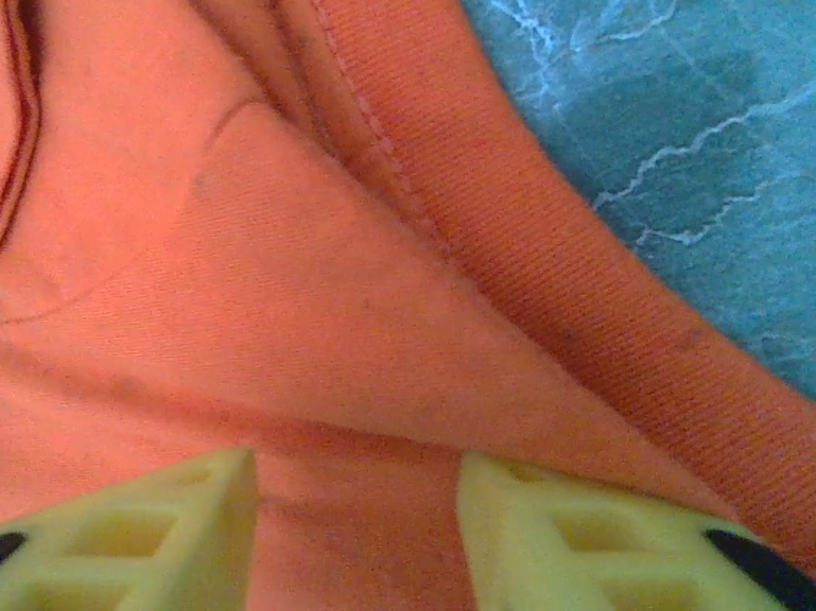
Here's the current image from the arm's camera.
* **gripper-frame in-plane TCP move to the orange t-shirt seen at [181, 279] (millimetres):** 31 to the left, 27 up
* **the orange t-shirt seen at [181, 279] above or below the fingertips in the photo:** above
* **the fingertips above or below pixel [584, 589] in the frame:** above
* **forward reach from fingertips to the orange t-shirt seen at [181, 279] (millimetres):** 17
